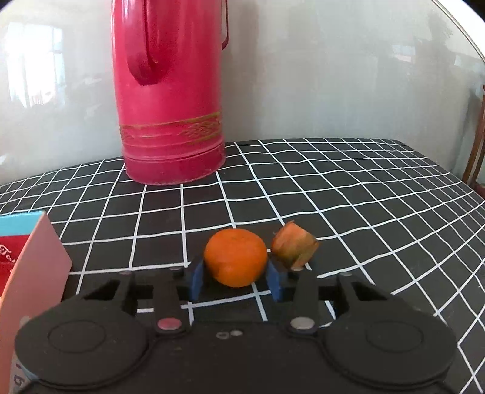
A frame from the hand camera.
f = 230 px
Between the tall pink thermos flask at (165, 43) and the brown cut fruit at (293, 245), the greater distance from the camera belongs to the tall pink thermos flask.
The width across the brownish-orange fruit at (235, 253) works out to 39 millimetres.
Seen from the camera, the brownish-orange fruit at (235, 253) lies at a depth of 131 millimetres.
